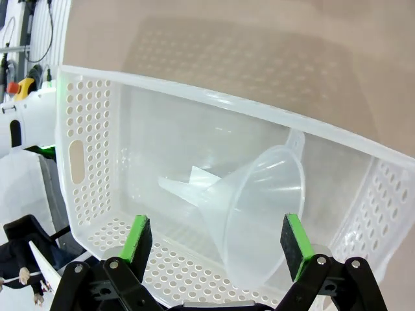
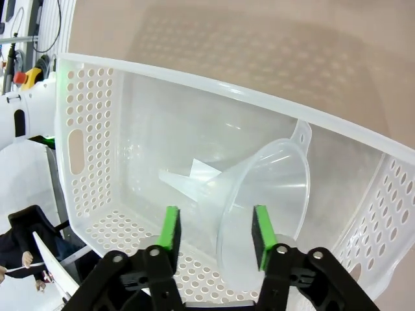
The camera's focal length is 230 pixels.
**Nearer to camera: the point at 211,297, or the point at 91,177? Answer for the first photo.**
point at 211,297

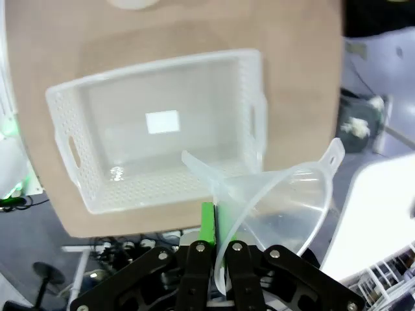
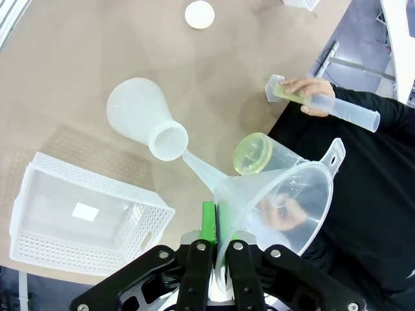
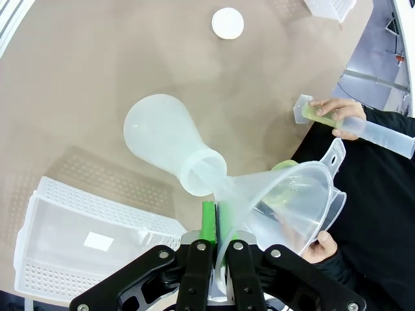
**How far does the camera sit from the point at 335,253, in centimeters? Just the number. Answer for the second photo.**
17.7

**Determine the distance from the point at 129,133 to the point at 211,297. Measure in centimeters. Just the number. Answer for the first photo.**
20.4

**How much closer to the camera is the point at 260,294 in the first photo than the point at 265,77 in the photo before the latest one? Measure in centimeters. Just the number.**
28.0

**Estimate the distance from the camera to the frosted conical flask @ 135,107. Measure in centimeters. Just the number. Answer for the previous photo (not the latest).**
31.0

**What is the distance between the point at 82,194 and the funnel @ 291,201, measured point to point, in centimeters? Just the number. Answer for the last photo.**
30.1

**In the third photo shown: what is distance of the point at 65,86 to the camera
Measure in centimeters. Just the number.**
25.6

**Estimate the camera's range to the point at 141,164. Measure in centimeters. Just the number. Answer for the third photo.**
40.6

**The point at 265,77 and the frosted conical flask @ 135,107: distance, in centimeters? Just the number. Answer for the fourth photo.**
32.8

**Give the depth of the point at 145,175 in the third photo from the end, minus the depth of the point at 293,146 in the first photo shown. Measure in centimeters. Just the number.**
23.8

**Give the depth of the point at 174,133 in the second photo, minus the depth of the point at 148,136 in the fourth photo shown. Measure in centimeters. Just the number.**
-3.7

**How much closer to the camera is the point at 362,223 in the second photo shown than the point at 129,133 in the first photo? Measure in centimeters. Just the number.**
10.9

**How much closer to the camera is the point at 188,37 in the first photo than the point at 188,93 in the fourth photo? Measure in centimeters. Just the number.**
24.2

